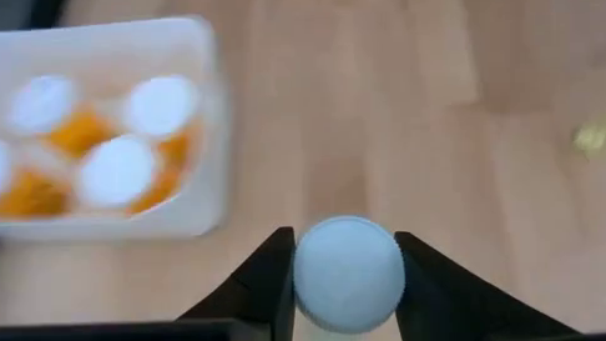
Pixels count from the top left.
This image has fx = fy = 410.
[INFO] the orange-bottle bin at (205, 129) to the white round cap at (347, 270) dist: 186 mm.
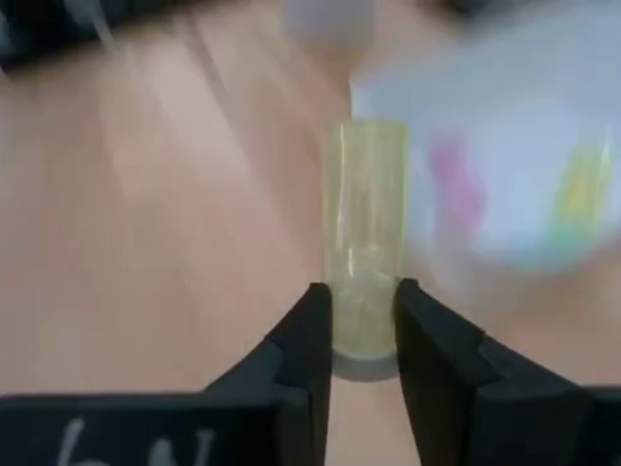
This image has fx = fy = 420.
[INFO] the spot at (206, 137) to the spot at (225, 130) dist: 16 mm.
